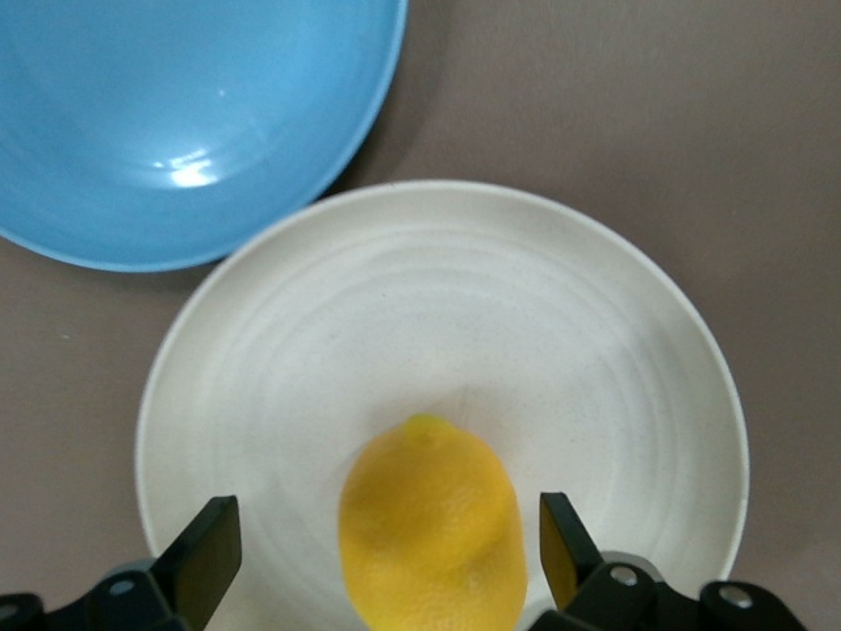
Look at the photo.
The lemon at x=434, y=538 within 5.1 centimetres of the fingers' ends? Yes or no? Yes
